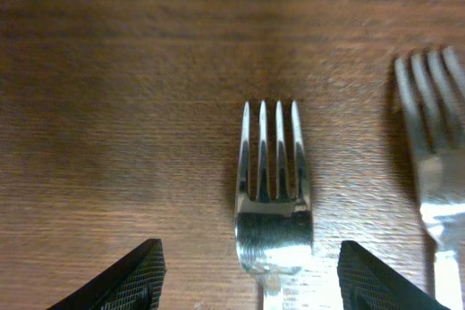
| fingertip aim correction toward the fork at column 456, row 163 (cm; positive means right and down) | +6.6, -2.9 |
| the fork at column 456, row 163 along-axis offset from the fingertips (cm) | 1.0 |
